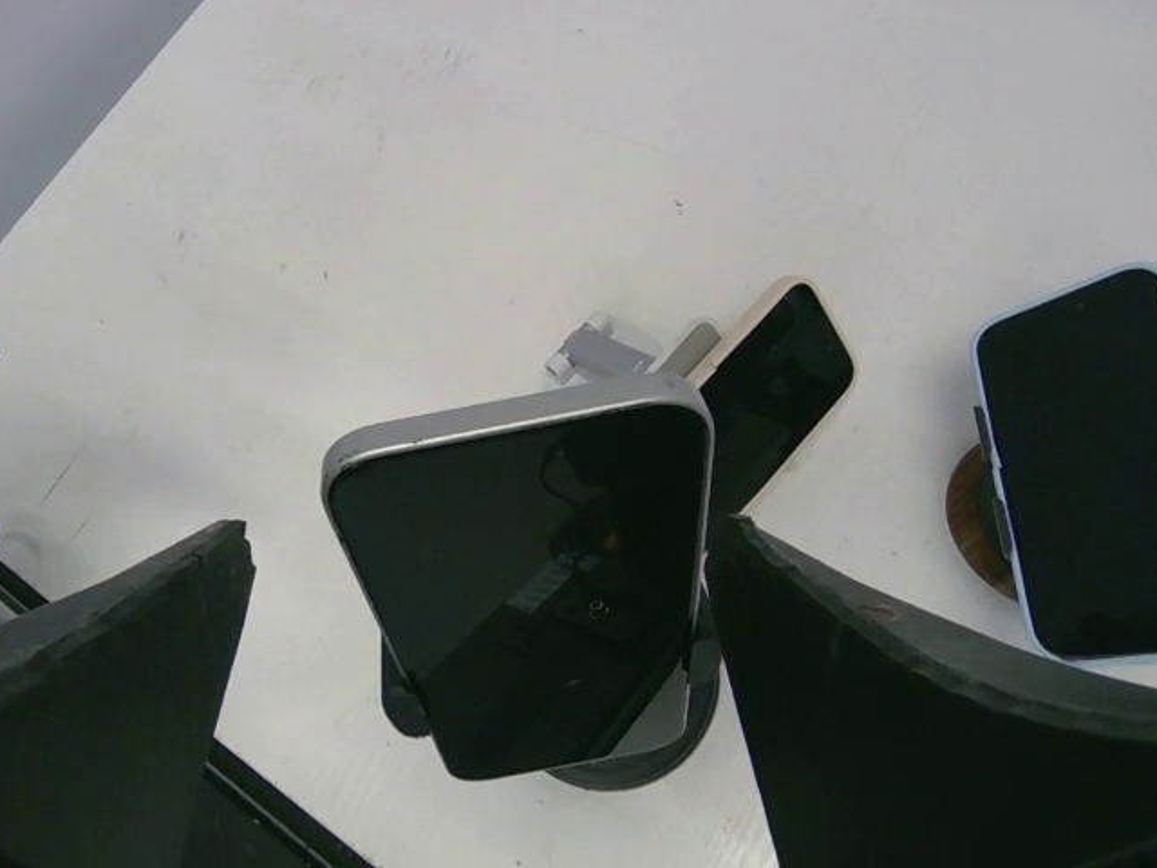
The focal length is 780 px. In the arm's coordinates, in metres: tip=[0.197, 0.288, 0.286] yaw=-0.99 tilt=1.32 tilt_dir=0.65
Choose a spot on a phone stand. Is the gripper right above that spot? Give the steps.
Phone stand: at (980, 541)
Where the gripper would land: (492, 544)
Error right in the image ≈ 0.172 m
Error up in the image ≈ 0.063 m
Image right, in the arm's axes = (cos(yaw), sin(yaw)) = (cos(-0.99), sin(-0.99)) = (0.549, -0.836)
Image up, in the arm's axes = (-sin(yaw), cos(yaw)) = (0.836, 0.549)
Move = error right × image right + error up × image up = 0.172 × (0.549, -0.836) + 0.063 × (0.836, 0.549) = (0.147, -0.109) m
New position = tip + move = (0.197, 0.288) + (0.147, -0.109) = (0.344, 0.179) m
Length of the move = √(0.147² + (-0.109)²) = 0.183 m
Lined up (within 0.02 m)? 0.183 ≥ 0.02, so no
